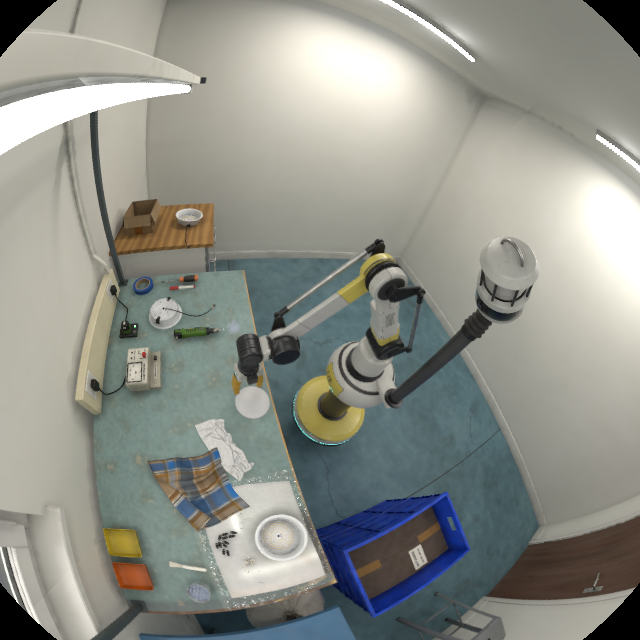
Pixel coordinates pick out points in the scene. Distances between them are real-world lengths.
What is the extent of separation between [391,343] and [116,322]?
47.14 inches

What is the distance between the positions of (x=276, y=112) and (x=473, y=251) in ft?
7.614

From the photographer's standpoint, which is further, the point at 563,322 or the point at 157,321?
the point at 563,322

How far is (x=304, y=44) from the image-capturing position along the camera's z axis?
3.360ft

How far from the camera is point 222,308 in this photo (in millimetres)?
1120

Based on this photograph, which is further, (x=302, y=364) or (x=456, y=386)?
(x=456, y=386)

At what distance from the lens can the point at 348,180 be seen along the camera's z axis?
86.23 inches

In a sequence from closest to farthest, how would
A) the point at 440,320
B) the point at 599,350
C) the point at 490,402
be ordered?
the point at 599,350, the point at 490,402, the point at 440,320

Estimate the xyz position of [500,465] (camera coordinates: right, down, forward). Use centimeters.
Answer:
(178.0, 143.5, 171.0)

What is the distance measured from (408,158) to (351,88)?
992mm

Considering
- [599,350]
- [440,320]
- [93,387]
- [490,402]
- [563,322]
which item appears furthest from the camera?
[440,320]

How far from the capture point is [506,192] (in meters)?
1.742

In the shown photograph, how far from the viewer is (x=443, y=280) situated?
2.703m

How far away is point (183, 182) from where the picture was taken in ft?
5.457

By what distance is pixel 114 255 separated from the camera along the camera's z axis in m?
0.878

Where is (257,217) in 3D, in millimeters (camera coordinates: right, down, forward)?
(-603, -990, 2222)

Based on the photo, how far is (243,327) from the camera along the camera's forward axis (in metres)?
1.087

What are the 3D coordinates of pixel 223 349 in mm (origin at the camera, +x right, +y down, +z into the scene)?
(-404, 124, 988)

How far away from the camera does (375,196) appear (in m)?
2.433

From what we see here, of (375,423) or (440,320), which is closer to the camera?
(375,423)

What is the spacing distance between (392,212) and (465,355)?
6.094 feet

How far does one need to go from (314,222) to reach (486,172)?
1.968 metres

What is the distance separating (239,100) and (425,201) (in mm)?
2357
